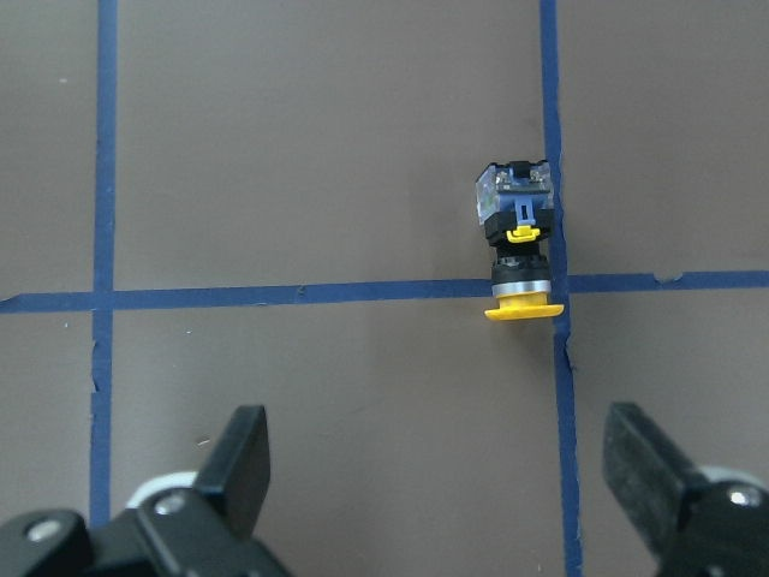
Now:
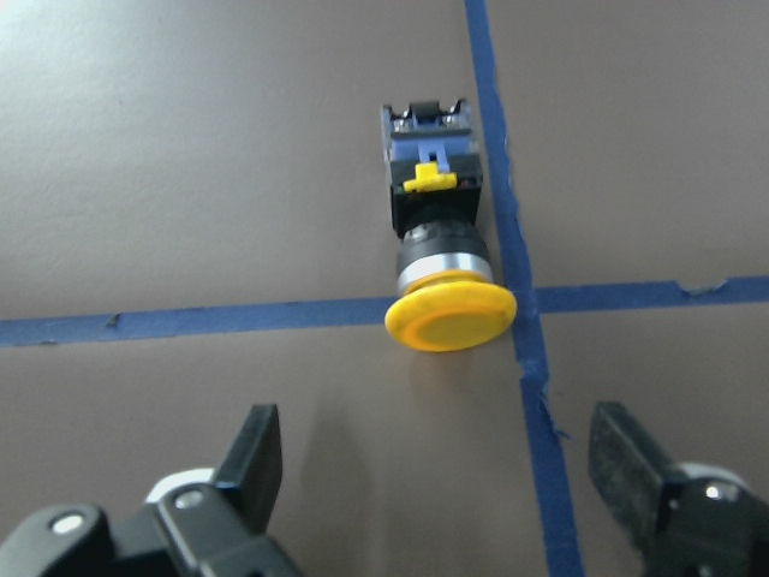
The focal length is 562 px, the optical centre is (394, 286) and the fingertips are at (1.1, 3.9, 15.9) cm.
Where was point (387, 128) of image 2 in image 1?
[491, 176]
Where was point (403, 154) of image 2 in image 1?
[504, 205]
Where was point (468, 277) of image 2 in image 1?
[539, 294]
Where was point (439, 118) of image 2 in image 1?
[528, 172]
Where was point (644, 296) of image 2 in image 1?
[633, 283]
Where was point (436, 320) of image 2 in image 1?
[518, 320]
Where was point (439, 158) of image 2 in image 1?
[528, 210]
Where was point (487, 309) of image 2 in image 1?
[548, 315]
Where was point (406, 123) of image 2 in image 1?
[505, 173]
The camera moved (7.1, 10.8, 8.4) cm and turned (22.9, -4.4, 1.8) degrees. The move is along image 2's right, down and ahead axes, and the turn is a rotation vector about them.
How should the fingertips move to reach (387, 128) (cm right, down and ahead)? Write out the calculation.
In image 1: (491, 176)
Lens distortion: small
Corrected for the turn = (491, 176) rotated by (-22.9, 4.4, -1.8) degrees = (537, 400)
Parallax in y = 400 - 128 = 272 px
Pixels from centre = 400 - 286 = 114 px
Depth = (focal length * move down - pixels from centre * move ahead) / parallax = (562 * 10.8 - 114 * 8.4) / 272 = (6069.6 - 957.6) / 272 = 5112 / 272 = 18.8 cm
Right of the camera = (x - centre x) * depth / focal length = (387 - 394) * 18.8 / 562 = -0.2 cm
Down from the camera = (y - centre y) * depth / focal length = (128 - 286) * 18.8 / 562 = -5.3 cm
Offset = (right, down, depth) - fingertips = (-0.2, -5.3, 18.8) - (1.1, 3.9, 15.9) = (-1.3, -9.2, 2.9) cm
Would the fingertips close on that exact spot? no
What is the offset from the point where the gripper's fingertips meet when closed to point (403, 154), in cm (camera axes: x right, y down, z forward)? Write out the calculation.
In image 1: (504, 205)
Lens distortion: small
Corrected for the turn = (504, 205) rotated by (-22.9, 4.4, -1.8) degrees = (554, 430)
Parallax in y = 430 - 154 = 276 px
Pixels from centre = 430 - 286 = 144 px
Depth = (focal length * move down - pixels from centre * move ahead) / parallax = (562 * 10.8 - 144 * 8.4) / 276 = (6069.6 - 1209.6) / 276 = 4860 / 276 = 17.6 cm
Right of the camera = (x - centre x) * depth / focal length = (403 - 394) * 17.6 / 562 = 0.3 cm
Down from the camera = (y - centre y) * depth / focal length = (154 - 286) * 17.6 / 562 = -4.1 cm
Offset = (right, down, depth) - fingertips = (0.3, -4.1, 17.6) - (1.1, 3.9, 15.9) = (-0.8, -8.0, 1.7) cm
Would the fingertips close on that exact spot? no
